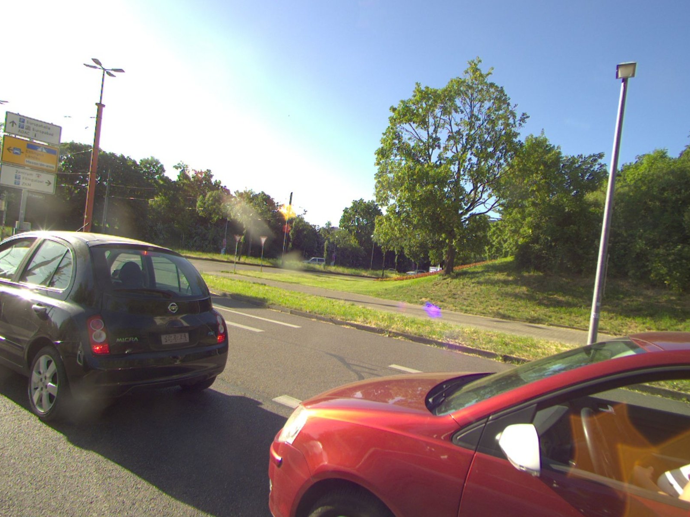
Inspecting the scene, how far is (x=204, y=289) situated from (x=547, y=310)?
1573 centimetres

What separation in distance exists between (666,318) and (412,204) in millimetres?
10540

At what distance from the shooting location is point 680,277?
16.6m

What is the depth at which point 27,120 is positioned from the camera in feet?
65.4

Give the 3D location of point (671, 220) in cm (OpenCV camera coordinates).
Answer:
(1372, -151, 1804)

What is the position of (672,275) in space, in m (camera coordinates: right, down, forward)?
(12.96, 0.64, 16.93)

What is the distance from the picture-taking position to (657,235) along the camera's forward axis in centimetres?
1805

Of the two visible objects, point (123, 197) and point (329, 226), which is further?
point (123, 197)

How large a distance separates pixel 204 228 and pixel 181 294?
245 feet

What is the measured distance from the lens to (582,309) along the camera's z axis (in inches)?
649

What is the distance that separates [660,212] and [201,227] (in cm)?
6769

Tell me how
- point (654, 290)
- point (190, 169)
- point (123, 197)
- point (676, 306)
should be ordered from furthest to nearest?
point (190, 169), point (123, 197), point (654, 290), point (676, 306)

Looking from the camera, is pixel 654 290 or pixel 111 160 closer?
pixel 654 290

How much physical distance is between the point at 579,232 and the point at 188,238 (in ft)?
214

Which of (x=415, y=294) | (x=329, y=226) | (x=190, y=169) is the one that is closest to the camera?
(x=415, y=294)

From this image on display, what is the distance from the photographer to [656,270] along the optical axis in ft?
56.6

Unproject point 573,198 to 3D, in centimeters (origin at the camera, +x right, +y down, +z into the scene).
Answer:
(1024, -259, 1923)

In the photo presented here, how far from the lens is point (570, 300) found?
17.6 metres

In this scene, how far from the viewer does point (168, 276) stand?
402cm

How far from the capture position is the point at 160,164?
242 feet

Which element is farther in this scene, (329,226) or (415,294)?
(329,226)

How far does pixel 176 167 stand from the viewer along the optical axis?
245 feet

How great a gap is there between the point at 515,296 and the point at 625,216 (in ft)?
20.2
